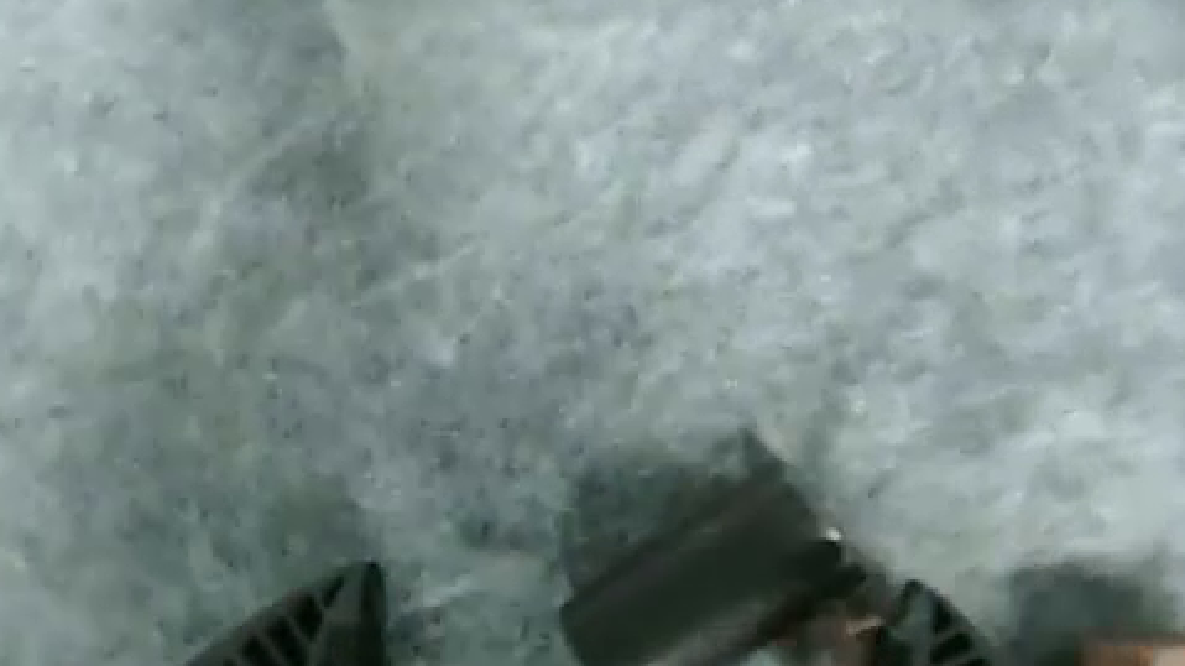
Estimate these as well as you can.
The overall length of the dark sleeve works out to 3.2 cm.
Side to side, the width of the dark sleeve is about 1.7 cm.
